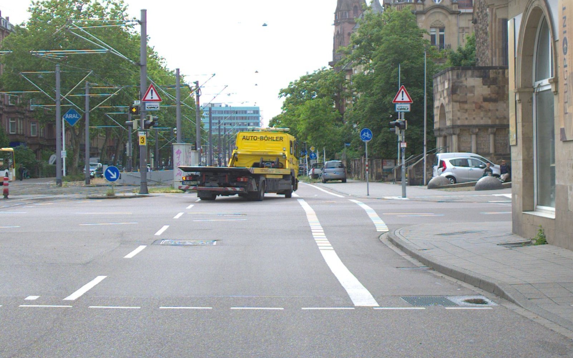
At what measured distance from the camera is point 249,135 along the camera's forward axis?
49071 millimetres

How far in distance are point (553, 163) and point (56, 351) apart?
44.0 feet

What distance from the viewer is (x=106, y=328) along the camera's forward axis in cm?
1061

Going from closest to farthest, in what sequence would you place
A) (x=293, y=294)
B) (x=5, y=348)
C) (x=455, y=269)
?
(x=5, y=348) < (x=293, y=294) < (x=455, y=269)

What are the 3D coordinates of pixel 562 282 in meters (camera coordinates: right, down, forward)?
(3.13, 1.17, 13.95)

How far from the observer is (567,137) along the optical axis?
1863 centimetres

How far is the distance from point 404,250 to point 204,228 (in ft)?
20.2

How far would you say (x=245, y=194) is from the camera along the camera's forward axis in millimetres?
41928

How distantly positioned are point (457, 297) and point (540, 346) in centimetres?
365

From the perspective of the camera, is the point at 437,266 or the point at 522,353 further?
the point at 437,266

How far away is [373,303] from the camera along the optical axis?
42.5 ft

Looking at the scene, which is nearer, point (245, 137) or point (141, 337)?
point (141, 337)

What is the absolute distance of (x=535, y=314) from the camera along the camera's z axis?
1198cm

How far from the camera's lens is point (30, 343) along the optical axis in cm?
969

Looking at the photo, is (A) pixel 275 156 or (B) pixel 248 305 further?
(A) pixel 275 156

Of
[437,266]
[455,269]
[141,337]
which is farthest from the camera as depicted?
[437,266]

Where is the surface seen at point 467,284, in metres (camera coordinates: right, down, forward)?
(2.24, 1.30, 15.25)

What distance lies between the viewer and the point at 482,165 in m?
64.1

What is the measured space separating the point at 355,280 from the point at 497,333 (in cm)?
532

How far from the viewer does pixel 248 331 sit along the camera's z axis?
10555mm

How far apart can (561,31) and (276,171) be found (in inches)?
1038

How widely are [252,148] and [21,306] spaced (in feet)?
120

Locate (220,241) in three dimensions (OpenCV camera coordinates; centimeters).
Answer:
(-123, 116, 2276)
